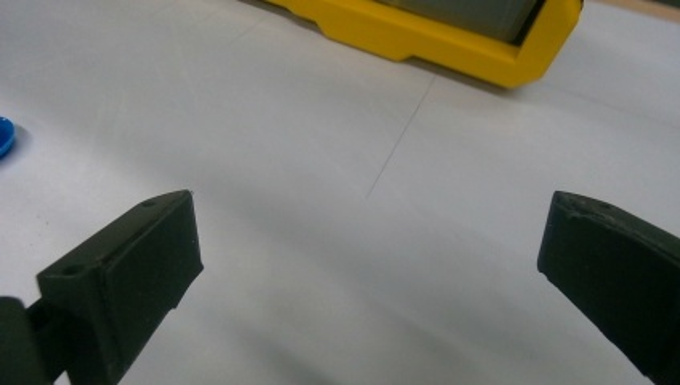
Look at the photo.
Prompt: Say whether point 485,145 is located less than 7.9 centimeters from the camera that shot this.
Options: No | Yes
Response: No

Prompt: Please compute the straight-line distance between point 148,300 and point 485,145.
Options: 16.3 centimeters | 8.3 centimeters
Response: 16.3 centimeters

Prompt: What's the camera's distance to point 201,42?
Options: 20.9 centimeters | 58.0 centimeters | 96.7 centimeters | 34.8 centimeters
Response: 20.9 centimeters

